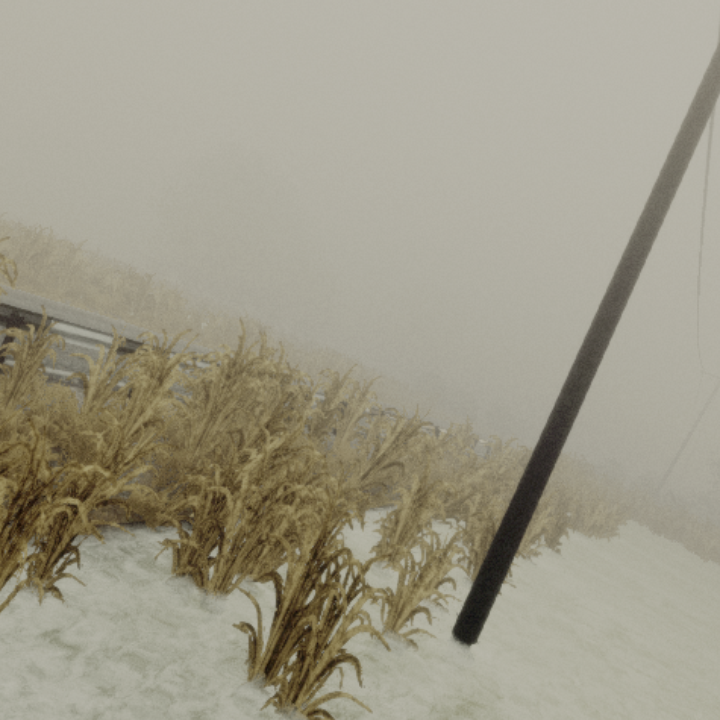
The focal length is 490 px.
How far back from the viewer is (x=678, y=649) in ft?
35.1

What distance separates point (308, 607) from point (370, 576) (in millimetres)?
3809

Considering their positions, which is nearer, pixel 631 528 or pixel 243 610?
pixel 243 610

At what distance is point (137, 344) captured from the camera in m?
8.29

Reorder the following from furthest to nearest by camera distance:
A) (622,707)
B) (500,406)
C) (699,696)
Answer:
(500,406) → (699,696) → (622,707)

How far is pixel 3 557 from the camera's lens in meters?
2.83

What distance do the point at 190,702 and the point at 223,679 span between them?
39 cm

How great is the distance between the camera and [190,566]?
14.6 ft

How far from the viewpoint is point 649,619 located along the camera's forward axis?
39.6ft

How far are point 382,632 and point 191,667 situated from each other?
1918 mm

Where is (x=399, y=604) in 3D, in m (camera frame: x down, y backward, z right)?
(2.52, -5.17, 0.41)

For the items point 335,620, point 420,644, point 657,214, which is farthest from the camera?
point 420,644

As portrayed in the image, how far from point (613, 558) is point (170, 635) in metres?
17.8

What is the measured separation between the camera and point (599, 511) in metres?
16.3

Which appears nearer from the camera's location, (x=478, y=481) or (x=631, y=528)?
(x=478, y=481)

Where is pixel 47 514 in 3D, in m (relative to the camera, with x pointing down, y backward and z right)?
(0.93, -3.03, -1.89)

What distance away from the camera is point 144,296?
63.5ft

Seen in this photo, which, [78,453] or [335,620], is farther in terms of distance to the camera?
[78,453]

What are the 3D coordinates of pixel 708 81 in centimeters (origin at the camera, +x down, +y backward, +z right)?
(-329, -546, 410)
